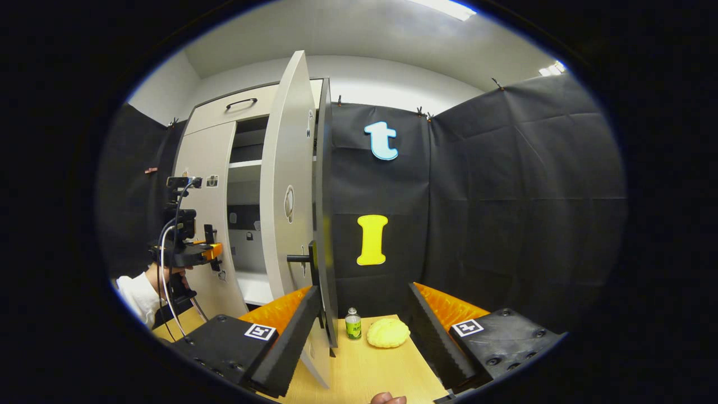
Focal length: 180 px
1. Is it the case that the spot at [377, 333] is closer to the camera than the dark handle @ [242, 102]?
No
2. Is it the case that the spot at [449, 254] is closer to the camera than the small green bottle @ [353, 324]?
No
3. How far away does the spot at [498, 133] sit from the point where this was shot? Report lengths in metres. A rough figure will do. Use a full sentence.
From where the picture was taken, the spot at [498, 133] is about 0.28m away.
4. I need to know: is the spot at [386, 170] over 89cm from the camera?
No
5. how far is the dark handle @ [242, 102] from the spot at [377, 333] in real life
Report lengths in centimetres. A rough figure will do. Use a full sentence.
In the real scene, the spot at [377, 333] and the dark handle @ [242, 102] are separated by 48cm, point to point.
